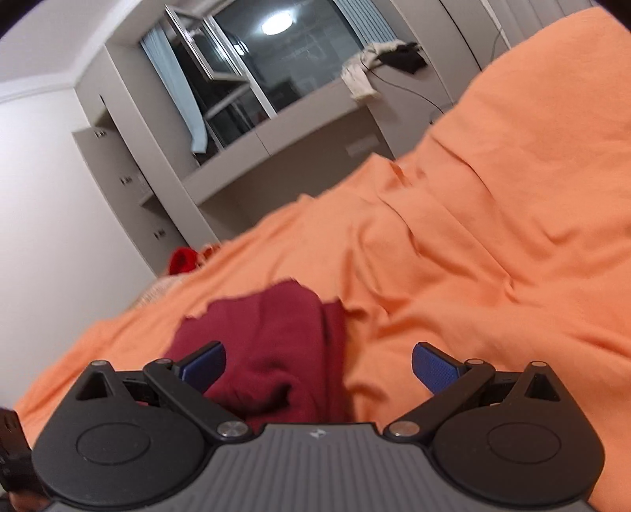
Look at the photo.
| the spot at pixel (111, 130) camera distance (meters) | 1.9 |
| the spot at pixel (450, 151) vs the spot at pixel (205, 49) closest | spot at pixel (450, 151) |
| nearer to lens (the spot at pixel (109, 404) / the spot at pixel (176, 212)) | spot at pixel (109, 404) |
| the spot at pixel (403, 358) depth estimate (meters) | 0.2 |
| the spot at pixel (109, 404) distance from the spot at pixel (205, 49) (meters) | 2.5 |
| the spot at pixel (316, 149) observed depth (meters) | 2.1 |
